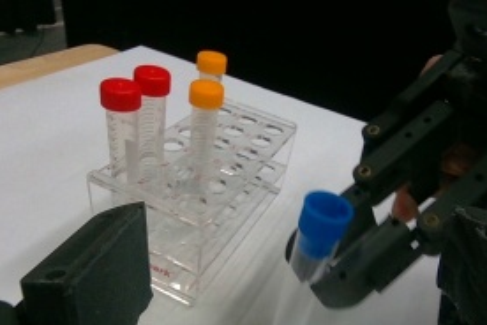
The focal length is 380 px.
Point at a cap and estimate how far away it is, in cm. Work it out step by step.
Position in the image: (120, 92)
Endpoints: (101, 94), (140, 94)
Size in the image = 140 - 101 = 39 px
Actual size ≈ 1.9 cm
Distance = focal length × actual size / size in the image = 380 × 1.9 / 39 = 18.5 cm
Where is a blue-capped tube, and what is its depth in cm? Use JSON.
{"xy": [325, 218], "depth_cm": 12.3}
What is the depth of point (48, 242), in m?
0.274
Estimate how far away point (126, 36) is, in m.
1.316
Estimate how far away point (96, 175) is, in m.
0.226
